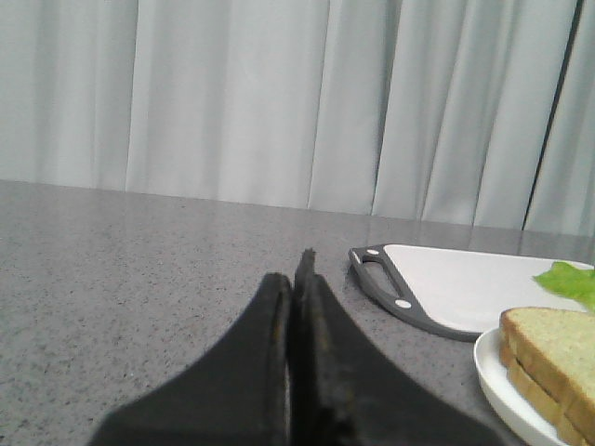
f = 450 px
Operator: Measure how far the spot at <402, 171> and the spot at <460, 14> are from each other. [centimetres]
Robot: 26.7 centimetres
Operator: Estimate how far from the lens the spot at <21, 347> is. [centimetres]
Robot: 31.7 centimetres
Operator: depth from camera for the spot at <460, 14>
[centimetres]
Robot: 73.9 centimetres
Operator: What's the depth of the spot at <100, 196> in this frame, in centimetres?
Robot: 74.6 centimetres
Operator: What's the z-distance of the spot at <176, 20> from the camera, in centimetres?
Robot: 72.9 centimetres
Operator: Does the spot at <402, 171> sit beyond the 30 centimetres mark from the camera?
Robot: yep
